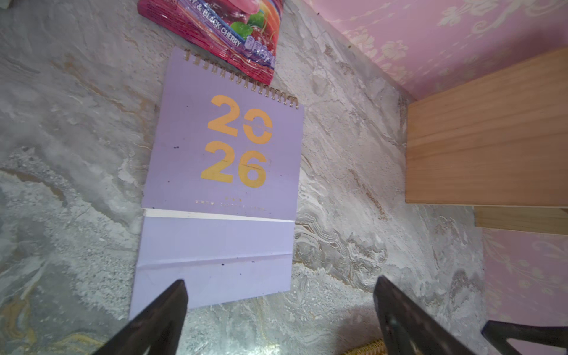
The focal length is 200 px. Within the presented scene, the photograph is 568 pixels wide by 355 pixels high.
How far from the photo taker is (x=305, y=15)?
29.1 centimetres

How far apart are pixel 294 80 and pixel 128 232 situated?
0.240 metres

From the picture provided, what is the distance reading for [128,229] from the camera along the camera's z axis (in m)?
0.161

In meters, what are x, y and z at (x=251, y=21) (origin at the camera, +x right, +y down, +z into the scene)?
(-0.031, -0.144, 0.200)

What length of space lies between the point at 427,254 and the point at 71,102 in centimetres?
57.5

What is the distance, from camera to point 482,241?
0.603 m

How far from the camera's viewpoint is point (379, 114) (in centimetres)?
36.9

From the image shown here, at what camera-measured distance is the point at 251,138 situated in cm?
21.1

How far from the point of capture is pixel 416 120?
15.88 inches

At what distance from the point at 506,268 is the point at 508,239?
0.270ft

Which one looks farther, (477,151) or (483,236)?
(483,236)

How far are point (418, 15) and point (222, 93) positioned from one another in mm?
330

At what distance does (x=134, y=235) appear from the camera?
0.162 m

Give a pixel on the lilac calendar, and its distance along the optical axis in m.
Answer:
(222, 153), 0.193 m

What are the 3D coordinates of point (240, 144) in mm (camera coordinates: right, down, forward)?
(-42, -29, 204)

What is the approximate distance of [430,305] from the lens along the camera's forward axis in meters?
0.405

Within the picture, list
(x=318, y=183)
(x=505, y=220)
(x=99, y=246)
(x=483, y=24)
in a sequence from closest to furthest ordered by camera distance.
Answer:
1. (x=99, y=246)
2. (x=318, y=183)
3. (x=483, y=24)
4. (x=505, y=220)

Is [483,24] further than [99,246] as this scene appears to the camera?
Yes
